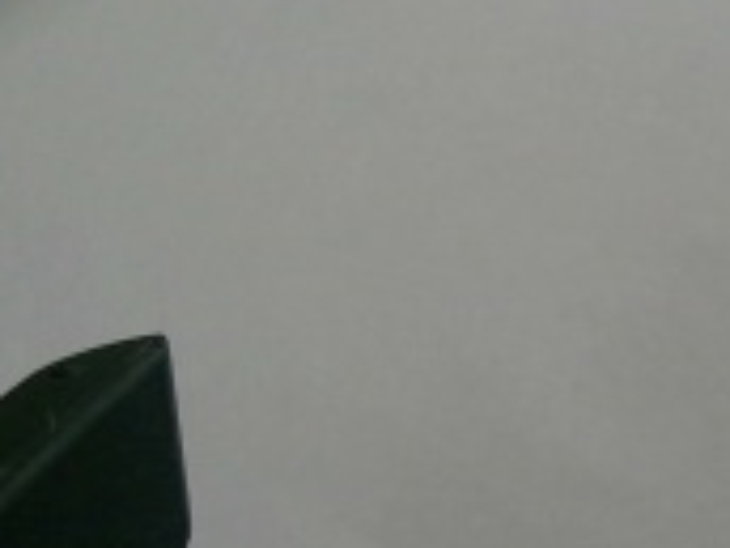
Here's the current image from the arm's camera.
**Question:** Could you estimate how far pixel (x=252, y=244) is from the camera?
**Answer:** Looking through the camera, pixel (x=252, y=244) is about 281 millimeters away.

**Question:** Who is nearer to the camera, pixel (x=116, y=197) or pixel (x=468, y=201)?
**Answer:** Pixel (x=116, y=197) and pixel (x=468, y=201) differ in depth, and the closer of them is pixel (x=468, y=201).

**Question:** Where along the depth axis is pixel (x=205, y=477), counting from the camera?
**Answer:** In camera coordinates, pixel (x=205, y=477) has a depth of 232 millimeters.

